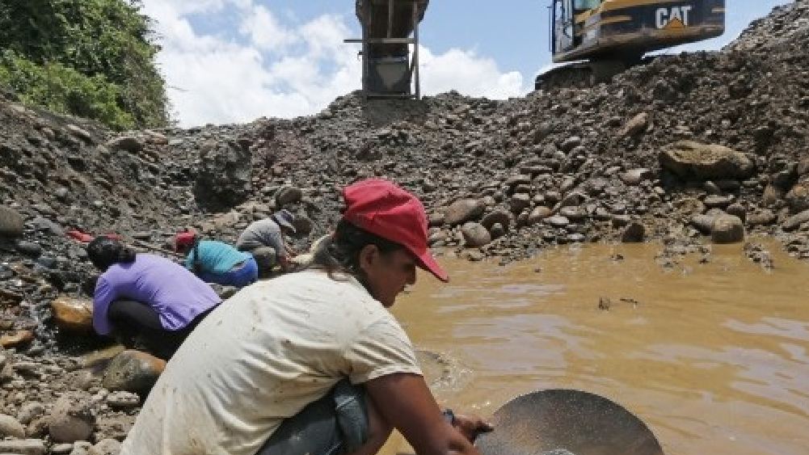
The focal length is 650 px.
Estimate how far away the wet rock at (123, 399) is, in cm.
308.0
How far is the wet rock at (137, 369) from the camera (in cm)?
329.1
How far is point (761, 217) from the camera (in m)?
7.00
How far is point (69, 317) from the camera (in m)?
4.45
